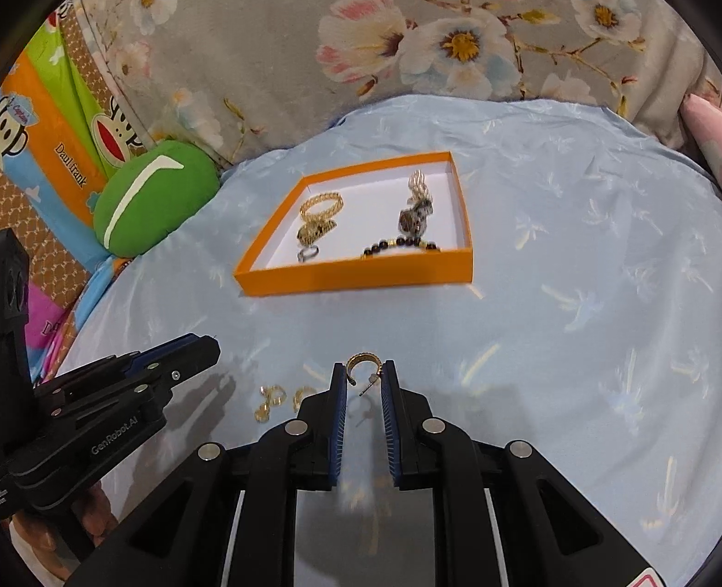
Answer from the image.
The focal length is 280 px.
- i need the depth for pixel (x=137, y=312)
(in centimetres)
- 32.8 centimeters
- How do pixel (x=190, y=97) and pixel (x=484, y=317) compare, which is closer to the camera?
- pixel (x=484, y=317)
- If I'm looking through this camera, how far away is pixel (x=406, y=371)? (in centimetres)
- 16.7 centimeters
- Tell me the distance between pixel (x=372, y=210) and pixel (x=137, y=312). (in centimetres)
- 36.6 centimeters
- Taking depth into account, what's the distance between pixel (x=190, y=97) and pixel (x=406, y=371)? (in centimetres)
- 69.2 centimeters
